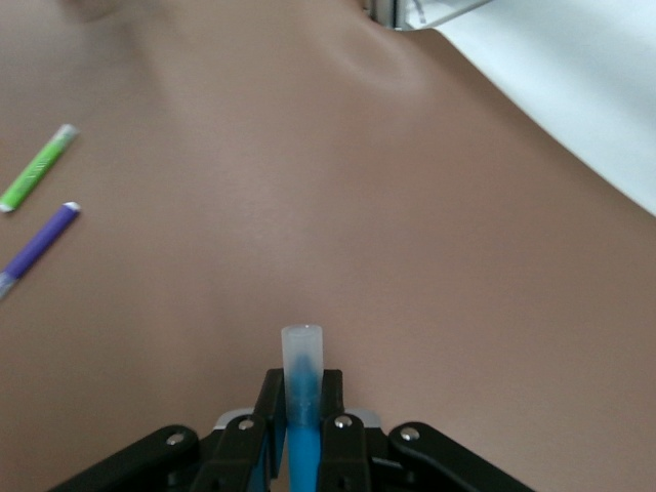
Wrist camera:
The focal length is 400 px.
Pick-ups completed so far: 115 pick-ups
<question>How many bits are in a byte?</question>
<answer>Eight bits</answer>
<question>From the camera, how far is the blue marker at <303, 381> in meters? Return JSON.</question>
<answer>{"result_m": 0.142}</answer>
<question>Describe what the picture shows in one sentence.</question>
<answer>A black gripper holds a blue marker with a cloudy cap above a brown surface, with a green marker and a purple marker lying off to the left.</answer>
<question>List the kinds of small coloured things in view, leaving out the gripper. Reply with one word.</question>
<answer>Markers</answer>
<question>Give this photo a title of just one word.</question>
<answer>Grasping</answer>
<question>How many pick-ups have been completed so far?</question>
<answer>115 pick-ups</answer>
